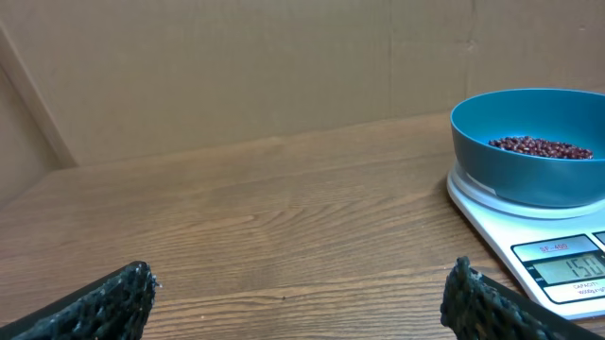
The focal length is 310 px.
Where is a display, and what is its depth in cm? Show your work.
Position in the image: (580, 267)
Opposite edges: (568, 257), (571, 280)
Span in the image = √((571 - 568)² + (280 - 257)²) = 23 px
Physical span ≈ 1.9 cm
Distance = focal length × physical span / span in the image = 310 × 1.9 / 23 = 25.6 cm
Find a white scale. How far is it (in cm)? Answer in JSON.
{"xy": [546, 241], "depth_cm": 27.0}
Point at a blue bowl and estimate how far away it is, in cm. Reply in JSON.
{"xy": [555, 114], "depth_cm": 35.3}
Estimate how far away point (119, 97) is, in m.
0.577
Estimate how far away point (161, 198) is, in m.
0.480
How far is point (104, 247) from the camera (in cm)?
39.5
